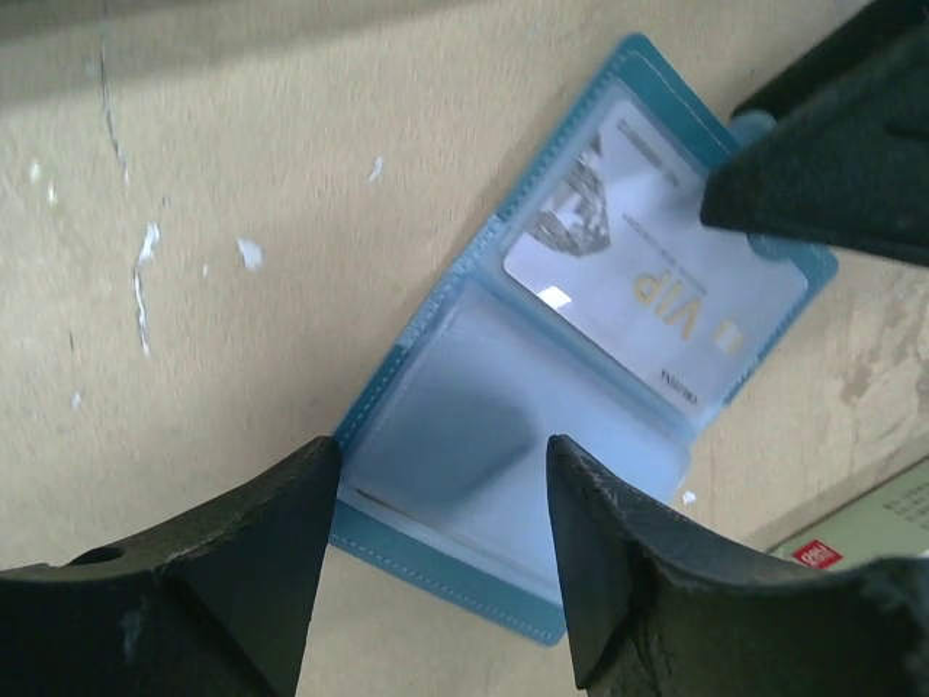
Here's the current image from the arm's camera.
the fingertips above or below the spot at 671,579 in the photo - above
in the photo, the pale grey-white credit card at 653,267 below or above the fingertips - above
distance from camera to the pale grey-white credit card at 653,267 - 15.9cm
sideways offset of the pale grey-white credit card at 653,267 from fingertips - right 6.0cm
